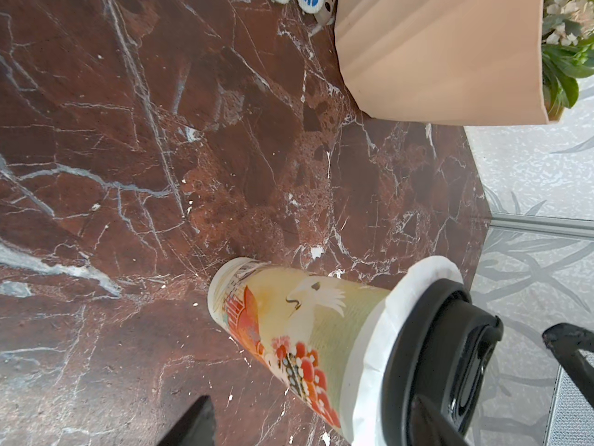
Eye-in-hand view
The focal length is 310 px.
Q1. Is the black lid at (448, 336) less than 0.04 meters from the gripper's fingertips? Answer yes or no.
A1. no

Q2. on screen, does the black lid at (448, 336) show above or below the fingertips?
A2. above

